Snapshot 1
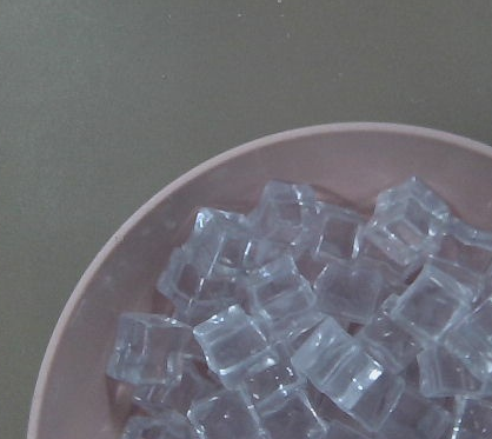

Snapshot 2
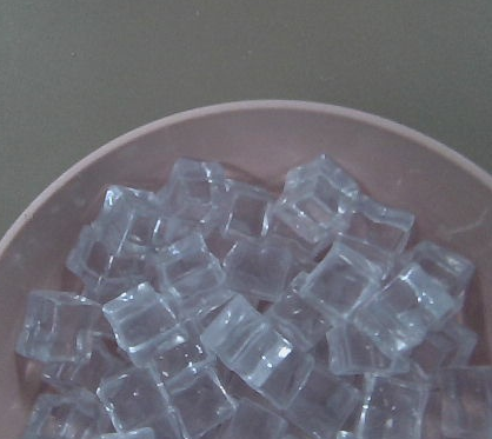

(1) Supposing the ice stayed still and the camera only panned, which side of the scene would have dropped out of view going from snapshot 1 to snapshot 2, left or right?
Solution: Left.
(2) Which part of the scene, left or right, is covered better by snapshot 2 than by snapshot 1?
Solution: Right.
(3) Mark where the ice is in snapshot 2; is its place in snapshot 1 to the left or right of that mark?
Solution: Right.
